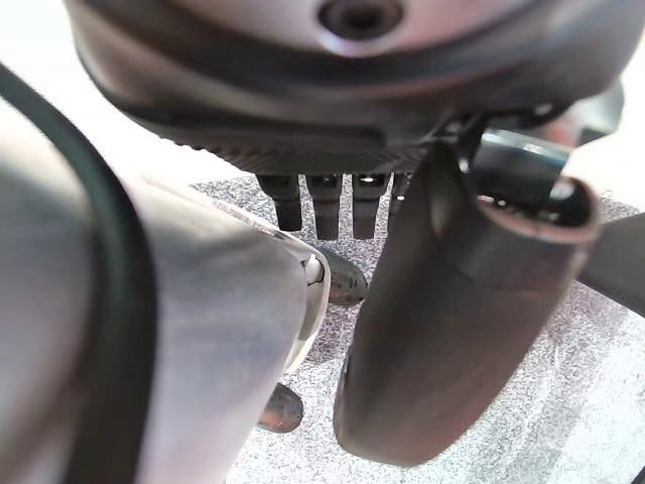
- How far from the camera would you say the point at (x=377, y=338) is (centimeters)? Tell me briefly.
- Relative to the camera, the point at (x=377, y=338) sits at a depth of 8.1 cm.
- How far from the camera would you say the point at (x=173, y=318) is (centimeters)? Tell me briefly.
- Relative to the camera, the point at (x=173, y=318) sits at a depth of 7.8 cm.
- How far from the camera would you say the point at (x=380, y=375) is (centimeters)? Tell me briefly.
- Relative to the camera, the point at (x=380, y=375) sits at a depth of 8.5 cm.
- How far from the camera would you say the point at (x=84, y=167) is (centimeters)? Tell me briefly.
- Relative to the camera, the point at (x=84, y=167) sits at a depth of 6.3 cm.
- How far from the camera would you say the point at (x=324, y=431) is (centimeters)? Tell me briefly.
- Relative to the camera, the point at (x=324, y=431) sits at a depth of 51.2 cm.
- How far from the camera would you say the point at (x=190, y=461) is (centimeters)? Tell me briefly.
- Relative to the camera, the point at (x=190, y=461) sits at a depth of 7.8 cm.
